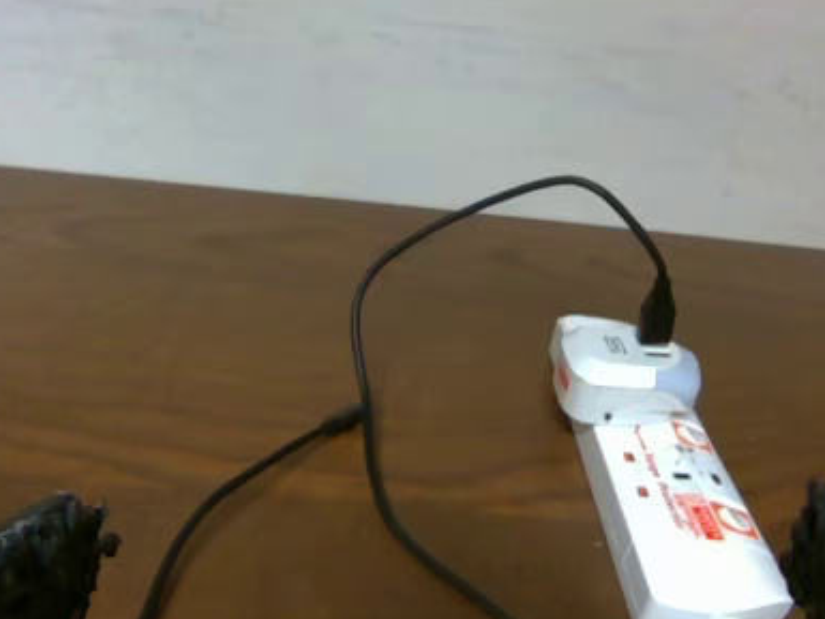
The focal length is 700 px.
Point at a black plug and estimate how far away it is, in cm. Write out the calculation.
Location: (656, 309)
Edge pixels: (652, 343), (665, 276)
Apparent size = √((665 − 652)² + (343 − 276)²) = 68 px
Real size ≈ 3.6 cm
Distance from the camera = focal length × real size / apparent size = 700 × 3.6 / 68 = 37.1 cm
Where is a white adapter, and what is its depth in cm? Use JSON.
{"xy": [703, 585], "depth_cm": 27.1}
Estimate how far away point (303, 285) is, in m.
0.483
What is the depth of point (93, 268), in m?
0.479
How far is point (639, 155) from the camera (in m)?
0.609
